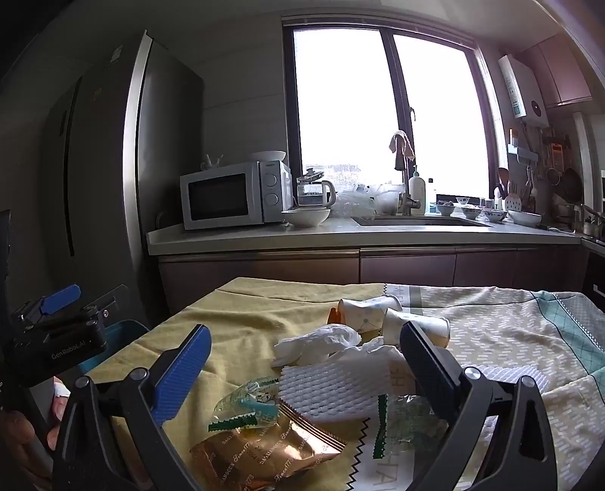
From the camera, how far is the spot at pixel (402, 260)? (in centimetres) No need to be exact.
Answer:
Somewhere near 68 centimetres.
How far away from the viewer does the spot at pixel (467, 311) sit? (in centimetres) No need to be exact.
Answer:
33 centimetres from the camera.
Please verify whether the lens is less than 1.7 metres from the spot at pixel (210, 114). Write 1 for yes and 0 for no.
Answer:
1
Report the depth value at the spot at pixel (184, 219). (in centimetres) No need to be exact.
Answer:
Roughly 92 centimetres from the viewpoint.
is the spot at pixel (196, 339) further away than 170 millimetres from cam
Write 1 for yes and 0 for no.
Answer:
0
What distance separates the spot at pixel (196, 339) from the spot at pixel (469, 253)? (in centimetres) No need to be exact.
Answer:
My estimate is 84 centimetres.
